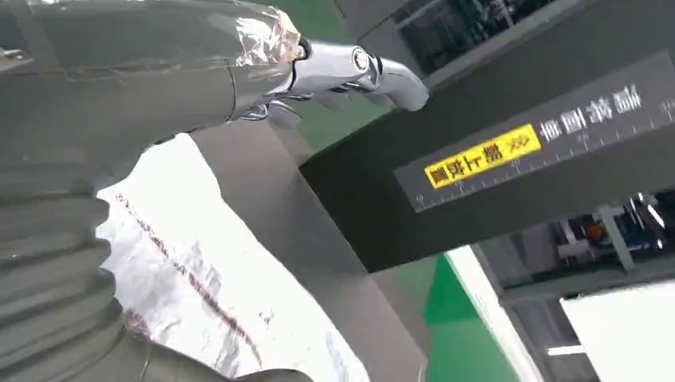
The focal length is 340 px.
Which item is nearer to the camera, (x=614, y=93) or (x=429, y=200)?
(x=614, y=93)

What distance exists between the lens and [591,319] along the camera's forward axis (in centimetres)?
217.5

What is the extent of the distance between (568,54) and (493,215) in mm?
127

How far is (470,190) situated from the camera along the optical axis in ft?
0.913

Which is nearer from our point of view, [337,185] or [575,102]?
[575,102]

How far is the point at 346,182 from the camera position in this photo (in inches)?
12.62

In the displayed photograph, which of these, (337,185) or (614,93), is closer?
(614,93)

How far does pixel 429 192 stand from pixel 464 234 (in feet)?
0.162

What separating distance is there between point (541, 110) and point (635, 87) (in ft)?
0.168

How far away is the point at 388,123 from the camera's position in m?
0.281

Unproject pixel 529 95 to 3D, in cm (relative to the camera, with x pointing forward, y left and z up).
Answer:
(23.2, -12.8, 6.6)

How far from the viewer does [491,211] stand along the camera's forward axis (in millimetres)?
280

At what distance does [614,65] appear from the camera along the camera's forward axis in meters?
0.207

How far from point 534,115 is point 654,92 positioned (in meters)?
0.065

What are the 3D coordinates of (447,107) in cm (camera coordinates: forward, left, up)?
(25.6, -7.9, 6.4)

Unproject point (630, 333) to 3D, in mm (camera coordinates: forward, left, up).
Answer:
(2099, -1793, -880)

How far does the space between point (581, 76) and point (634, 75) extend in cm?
2.7

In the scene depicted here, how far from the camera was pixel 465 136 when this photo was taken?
0.260 m

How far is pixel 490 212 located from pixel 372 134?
0.384ft

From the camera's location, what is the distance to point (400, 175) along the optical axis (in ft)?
0.972

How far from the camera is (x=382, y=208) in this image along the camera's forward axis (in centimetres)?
31.9
